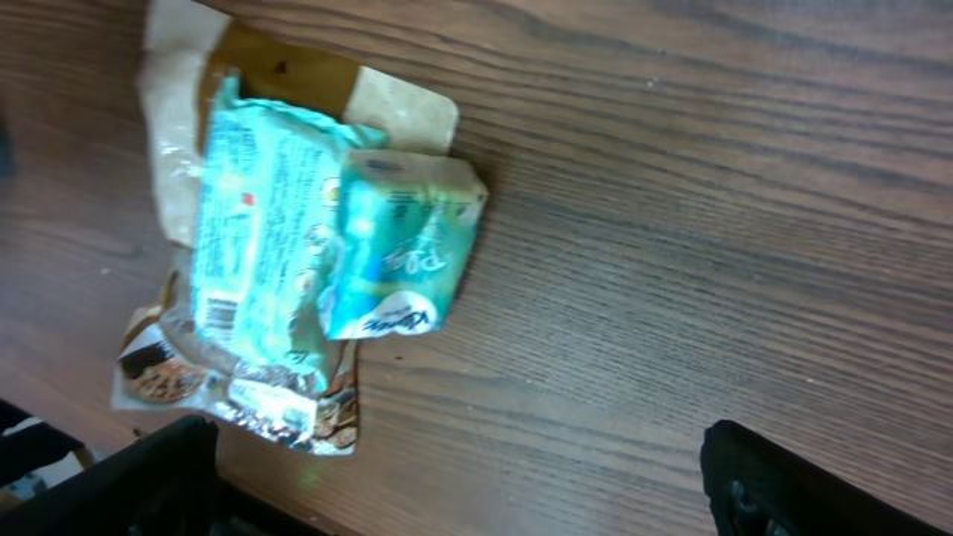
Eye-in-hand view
<question>my fingertips and the teal packet at (411, 194), less than 6cm apart?
A) No
B) Yes</question>
<answer>A) No</answer>
